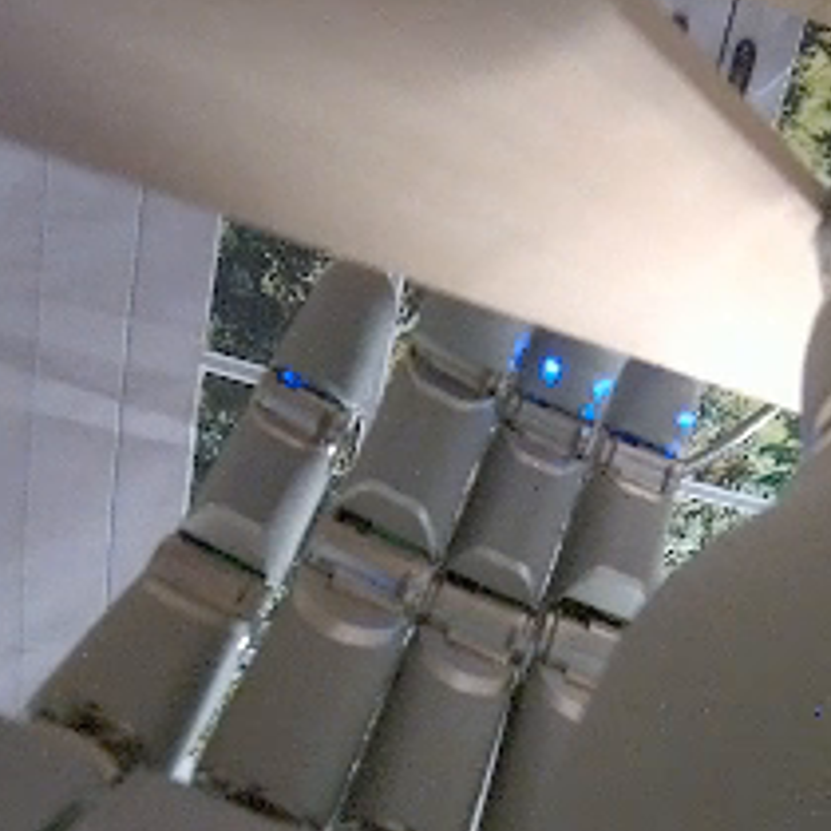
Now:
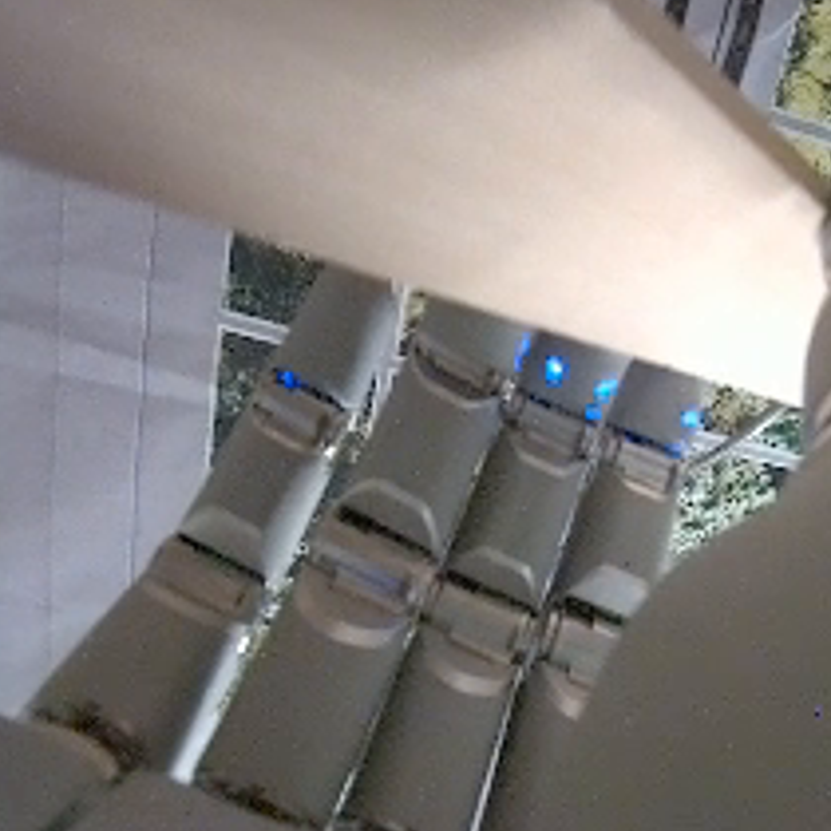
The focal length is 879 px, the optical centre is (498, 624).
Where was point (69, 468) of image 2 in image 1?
[43, 508]
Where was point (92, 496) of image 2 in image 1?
[67, 536]
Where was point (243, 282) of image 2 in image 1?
[225, 323]
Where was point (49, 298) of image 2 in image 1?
[26, 336]
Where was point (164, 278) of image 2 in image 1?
[145, 317]
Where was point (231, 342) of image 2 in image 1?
[210, 382]
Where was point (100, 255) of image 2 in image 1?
[80, 293]
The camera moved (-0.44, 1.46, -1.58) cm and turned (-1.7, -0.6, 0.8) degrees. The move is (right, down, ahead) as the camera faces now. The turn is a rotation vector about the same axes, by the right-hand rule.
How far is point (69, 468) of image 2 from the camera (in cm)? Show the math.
In image 1: (43, 508)
Lens distortion: small, but non-square pixels can throw off triangulation
Depth ≈ 64.7 cm
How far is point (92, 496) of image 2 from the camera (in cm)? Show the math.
In image 1: (67, 536)
Lens distortion: small, but non-square pixels can throw off triangulation
Depth ≈ 65.7 cm
